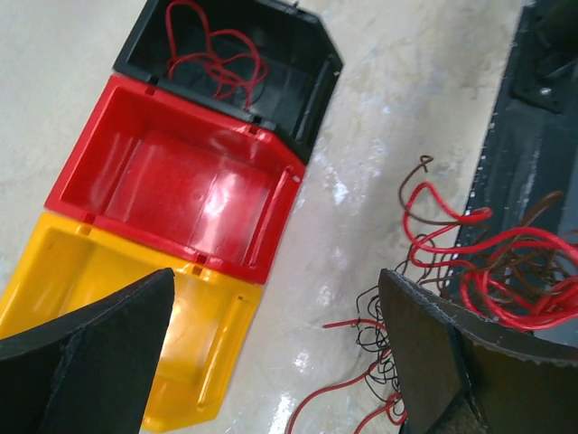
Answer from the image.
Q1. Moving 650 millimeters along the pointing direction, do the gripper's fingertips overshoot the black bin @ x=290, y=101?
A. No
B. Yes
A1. B.

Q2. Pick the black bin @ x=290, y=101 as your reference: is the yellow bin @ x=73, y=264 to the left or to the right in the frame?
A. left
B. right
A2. A.

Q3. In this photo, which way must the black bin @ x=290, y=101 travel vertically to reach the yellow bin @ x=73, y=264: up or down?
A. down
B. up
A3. A.

